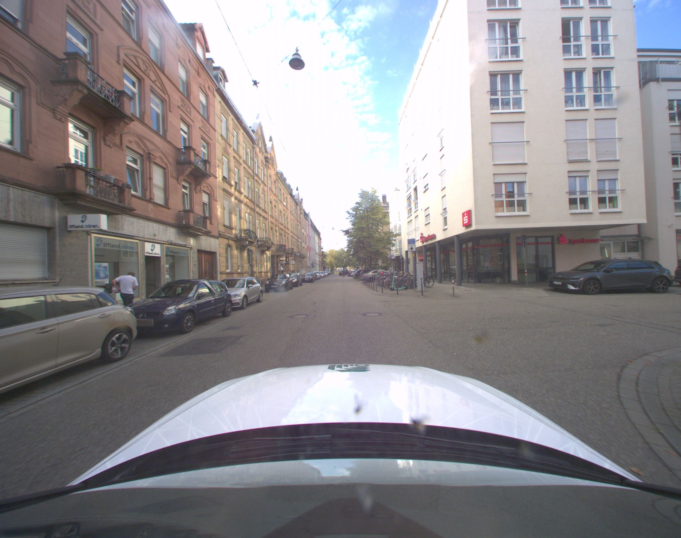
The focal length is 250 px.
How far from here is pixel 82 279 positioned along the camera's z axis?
29.0 ft

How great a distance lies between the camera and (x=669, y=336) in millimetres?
4883

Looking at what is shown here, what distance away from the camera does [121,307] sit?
5.05 metres

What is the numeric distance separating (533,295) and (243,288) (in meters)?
13.4

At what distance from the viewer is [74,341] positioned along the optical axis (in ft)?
13.5

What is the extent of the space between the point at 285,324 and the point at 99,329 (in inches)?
151

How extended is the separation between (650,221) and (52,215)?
29446 millimetres

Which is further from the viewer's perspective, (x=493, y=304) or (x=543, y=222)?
(x=543, y=222)

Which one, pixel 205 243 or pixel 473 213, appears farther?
pixel 205 243

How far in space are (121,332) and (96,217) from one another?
236 inches

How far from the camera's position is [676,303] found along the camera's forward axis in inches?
333

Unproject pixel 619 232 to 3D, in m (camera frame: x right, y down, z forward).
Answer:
(17.71, -2.25, 16.47)

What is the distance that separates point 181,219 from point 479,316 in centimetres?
1549

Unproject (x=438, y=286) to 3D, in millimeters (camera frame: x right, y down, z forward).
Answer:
(6004, 1244, 16500)

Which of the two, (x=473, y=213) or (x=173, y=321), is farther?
(x=473, y=213)

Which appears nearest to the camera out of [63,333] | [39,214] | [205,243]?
[63,333]

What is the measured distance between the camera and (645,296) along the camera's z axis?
10.3 meters

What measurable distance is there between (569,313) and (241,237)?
23008 mm

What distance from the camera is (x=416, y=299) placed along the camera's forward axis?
38.7 feet

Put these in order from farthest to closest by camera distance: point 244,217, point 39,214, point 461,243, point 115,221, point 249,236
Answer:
point 244,217
point 249,236
point 461,243
point 115,221
point 39,214

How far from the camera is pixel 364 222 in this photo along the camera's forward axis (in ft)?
114

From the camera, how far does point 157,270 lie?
1265 centimetres

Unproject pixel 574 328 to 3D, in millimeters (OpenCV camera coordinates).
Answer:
(5126, 1352, 5706)
